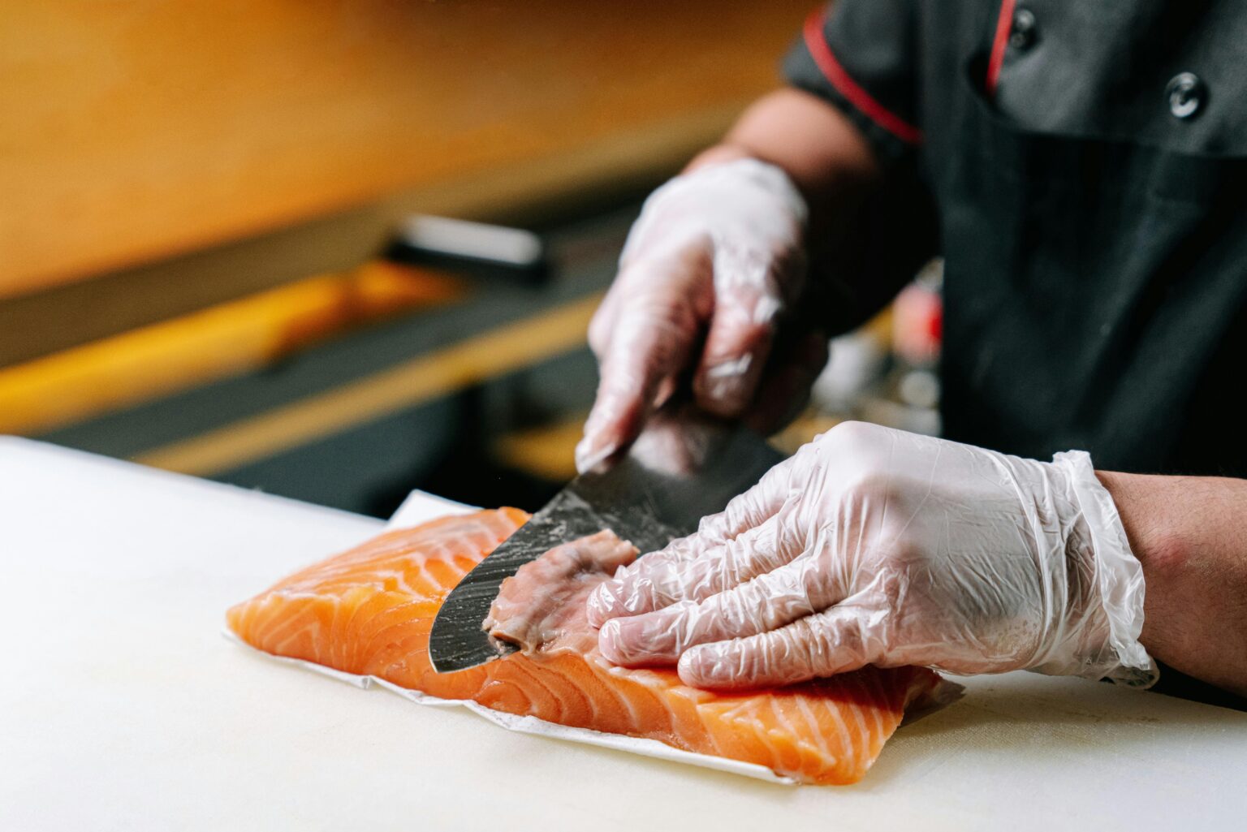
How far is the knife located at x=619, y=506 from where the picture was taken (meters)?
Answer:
0.600 meters
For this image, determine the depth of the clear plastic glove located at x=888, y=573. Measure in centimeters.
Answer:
50.9 centimeters
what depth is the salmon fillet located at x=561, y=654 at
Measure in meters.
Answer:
0.530 meters
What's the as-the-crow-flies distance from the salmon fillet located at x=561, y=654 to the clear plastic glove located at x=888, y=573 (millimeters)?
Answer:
109 millimeters
